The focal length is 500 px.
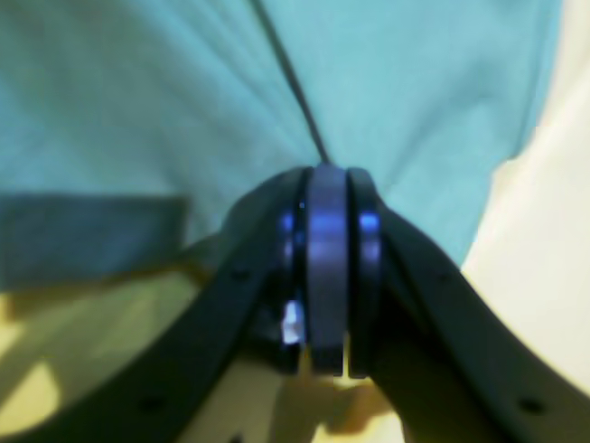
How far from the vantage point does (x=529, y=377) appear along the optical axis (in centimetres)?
6.1

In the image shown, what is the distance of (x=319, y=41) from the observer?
0.149 meters

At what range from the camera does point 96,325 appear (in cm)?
13.8

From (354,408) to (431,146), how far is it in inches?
3.97

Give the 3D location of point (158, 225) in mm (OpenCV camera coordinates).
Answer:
(-37, 1, 140)

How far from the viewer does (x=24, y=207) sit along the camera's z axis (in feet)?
0.411

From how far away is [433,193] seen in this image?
0.595 ft

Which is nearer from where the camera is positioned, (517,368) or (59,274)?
(517,368)

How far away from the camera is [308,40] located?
14.8 centimetres

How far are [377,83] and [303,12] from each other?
34mm

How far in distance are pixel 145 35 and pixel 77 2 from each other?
16 millimetres

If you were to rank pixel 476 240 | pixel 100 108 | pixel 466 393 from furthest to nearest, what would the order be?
pixel 476 240, pixel 100 108, pixel 466 393

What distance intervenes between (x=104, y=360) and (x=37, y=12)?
89 millimetres

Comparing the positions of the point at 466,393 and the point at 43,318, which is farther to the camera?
the point at 43,318

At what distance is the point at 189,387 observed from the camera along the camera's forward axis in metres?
0.062

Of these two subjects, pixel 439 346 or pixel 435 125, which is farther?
pixel 435 125

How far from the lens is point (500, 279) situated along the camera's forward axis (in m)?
0.208

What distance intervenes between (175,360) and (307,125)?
0.337 feet

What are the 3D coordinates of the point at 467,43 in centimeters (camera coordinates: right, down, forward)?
(6.3, -6.4, 17.5)

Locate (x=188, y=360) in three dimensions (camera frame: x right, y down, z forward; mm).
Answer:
(-14, 18, 66)

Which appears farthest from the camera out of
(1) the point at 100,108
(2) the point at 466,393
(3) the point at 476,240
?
(3) the point at 476,240

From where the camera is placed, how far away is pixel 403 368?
0.083m

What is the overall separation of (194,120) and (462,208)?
0.355ft
